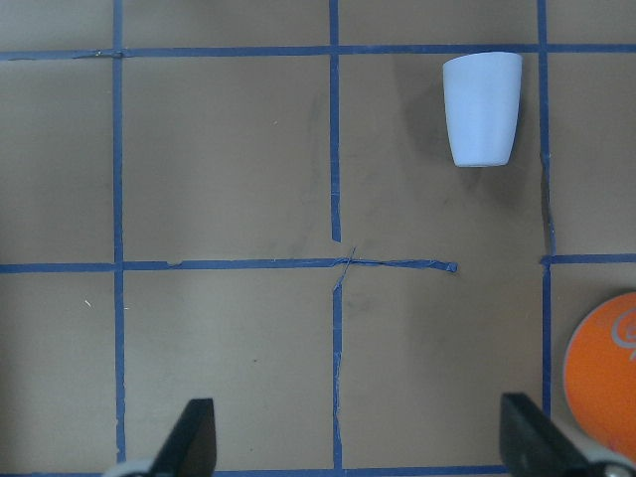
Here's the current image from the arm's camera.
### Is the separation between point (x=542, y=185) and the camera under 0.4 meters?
No.

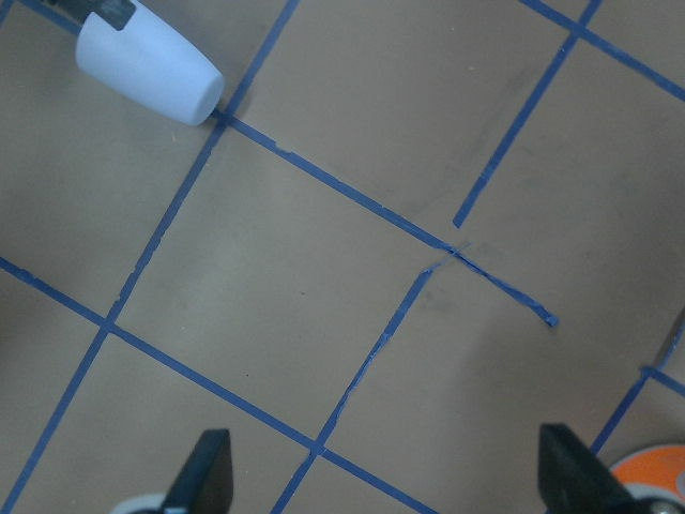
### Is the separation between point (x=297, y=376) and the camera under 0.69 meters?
Yes.

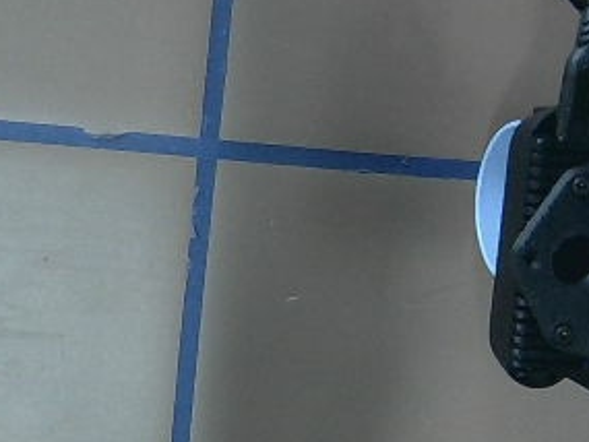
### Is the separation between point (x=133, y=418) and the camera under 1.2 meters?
Yes.

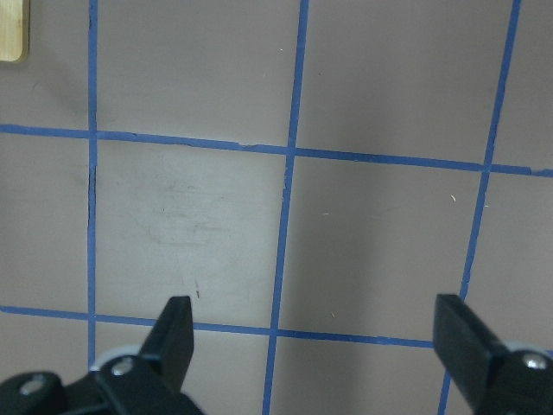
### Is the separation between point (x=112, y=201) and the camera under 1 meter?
Yes.

